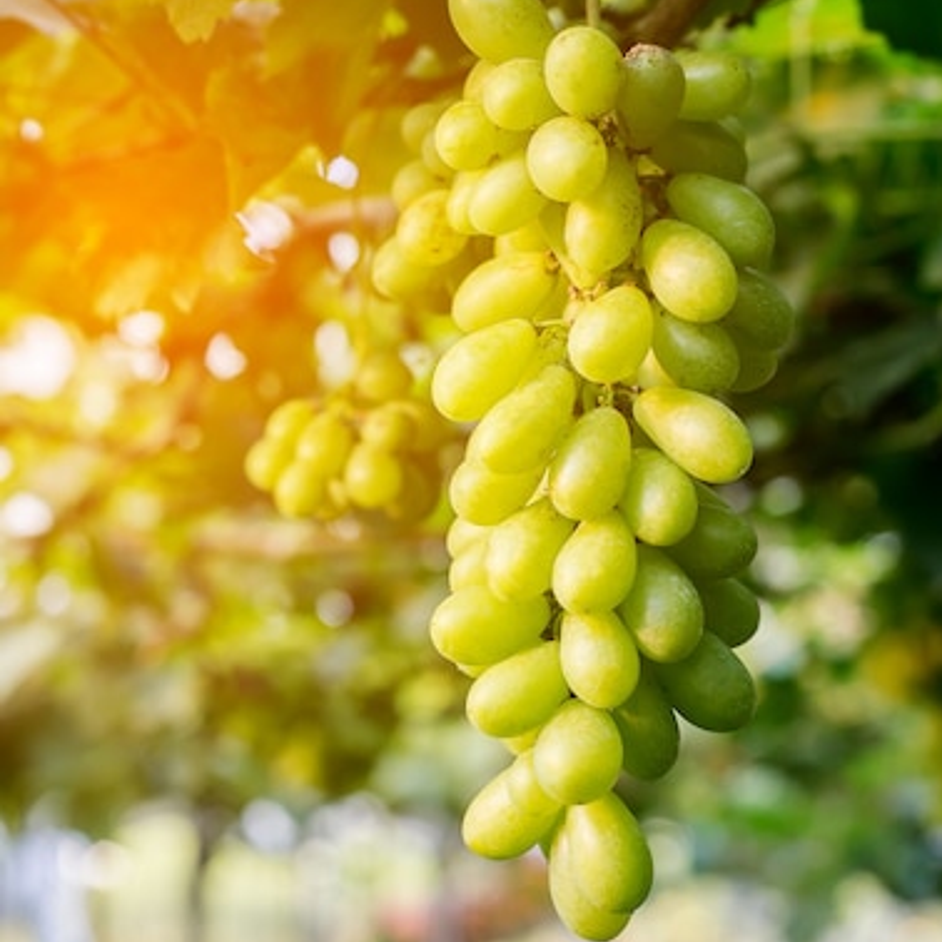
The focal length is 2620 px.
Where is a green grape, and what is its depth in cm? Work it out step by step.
Location: (604, 225)
Endpoints: (579, 285), (629, 160)
Span in pixels = √((629 − 579)² + (285 − 160)²) = 135 px
Actual span ≈ 3.2 cm
Depth = focal length × actual span ÷ span in pixels = 2620 × 3.2 ÷ 135 = 62.1 cm
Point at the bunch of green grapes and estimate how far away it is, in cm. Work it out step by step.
Location: (596, 422)
Endpoints: (589, 26), (596, 938)
Span in pixels = √((596 − 589)² + (938 − 26)²) = 912 px
Actual span ≈ 21.9 cm
Depth = focal length × actual span ÷ span in pixels = 2620 × 21.9 ÷ 912 = 62.9 cm
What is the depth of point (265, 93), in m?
0.85
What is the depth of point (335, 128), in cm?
85.1
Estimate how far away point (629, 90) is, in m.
0.64
